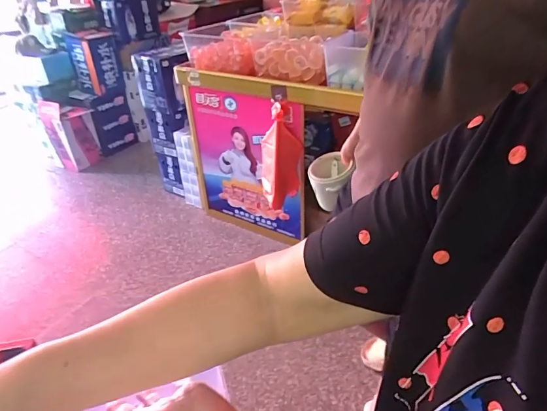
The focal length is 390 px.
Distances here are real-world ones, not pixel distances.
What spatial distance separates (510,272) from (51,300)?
5.812 feet

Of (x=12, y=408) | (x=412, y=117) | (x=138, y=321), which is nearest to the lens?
(x=12, y=408)

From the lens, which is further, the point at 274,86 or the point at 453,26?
the point at 274,86

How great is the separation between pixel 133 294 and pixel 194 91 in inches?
35.61

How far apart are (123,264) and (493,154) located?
1761mm

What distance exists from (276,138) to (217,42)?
1.666 feet

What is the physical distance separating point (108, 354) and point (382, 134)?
43.0 centimetres

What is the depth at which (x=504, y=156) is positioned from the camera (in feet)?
0.715

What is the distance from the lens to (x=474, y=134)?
0.236 metres

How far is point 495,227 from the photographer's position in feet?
0.742

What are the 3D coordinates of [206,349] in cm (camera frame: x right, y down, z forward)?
(-5.8, 12.3, 33.3)

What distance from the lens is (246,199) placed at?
1.871m

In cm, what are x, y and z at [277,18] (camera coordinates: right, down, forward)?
(2.1, -101.5, 211.8)

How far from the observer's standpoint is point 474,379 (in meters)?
0.226

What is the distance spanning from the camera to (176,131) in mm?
1979

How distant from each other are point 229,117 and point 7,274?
121.0cm

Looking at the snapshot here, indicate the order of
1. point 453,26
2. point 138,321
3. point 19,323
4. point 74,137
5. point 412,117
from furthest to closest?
point 74,137
point 19,323
point 412,117
point 453,26
point 138,321

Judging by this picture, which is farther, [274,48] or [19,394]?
[274,48]

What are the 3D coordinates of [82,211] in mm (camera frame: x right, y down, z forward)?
(-1081, 35, 2197)

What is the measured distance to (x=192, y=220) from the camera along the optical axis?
2.067 metres

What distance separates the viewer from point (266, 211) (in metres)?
1.848

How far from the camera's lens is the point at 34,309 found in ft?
5.073

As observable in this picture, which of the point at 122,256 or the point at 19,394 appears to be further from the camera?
the point at 122,256
